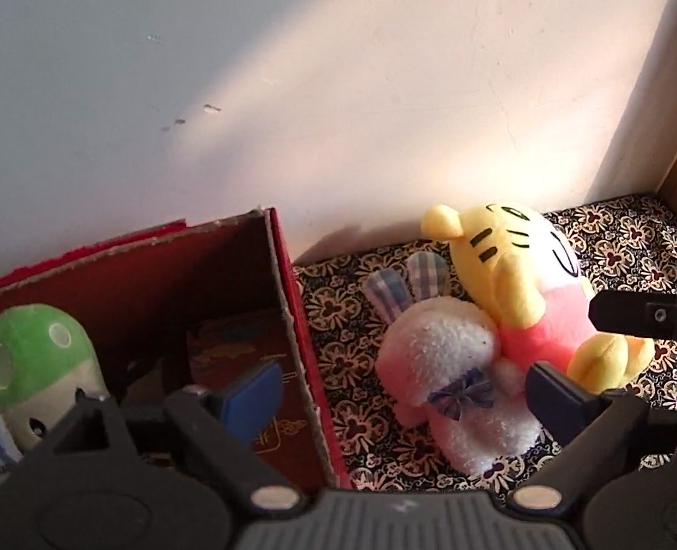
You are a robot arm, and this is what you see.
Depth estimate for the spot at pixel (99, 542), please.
around 1.9 inches
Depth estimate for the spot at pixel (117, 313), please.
around 11.0 inches
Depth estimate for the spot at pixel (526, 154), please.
around 12.6 inches
